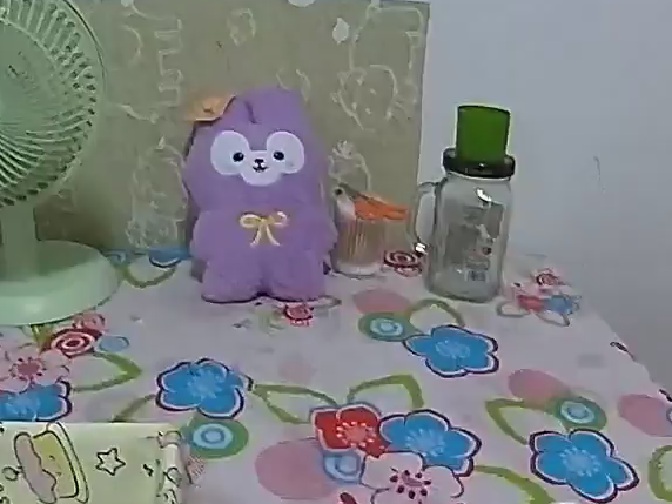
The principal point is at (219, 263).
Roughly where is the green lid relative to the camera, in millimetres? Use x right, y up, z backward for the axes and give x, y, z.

(232, 154, -629)

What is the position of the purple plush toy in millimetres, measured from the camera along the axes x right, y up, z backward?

(22, 127, -676)

